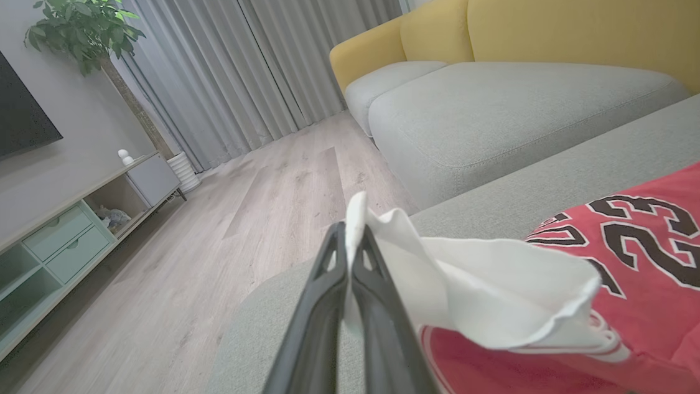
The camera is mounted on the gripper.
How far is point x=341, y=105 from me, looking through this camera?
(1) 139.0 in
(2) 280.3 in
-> (1)
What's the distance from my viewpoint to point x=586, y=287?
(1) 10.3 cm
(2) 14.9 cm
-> (1)
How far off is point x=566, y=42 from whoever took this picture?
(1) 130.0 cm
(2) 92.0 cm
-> (2)
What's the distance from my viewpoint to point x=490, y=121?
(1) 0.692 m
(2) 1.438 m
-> (1)
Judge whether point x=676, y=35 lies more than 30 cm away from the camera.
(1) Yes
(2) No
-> (1)
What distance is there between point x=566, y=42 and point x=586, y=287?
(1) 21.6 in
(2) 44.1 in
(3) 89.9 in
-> (2)
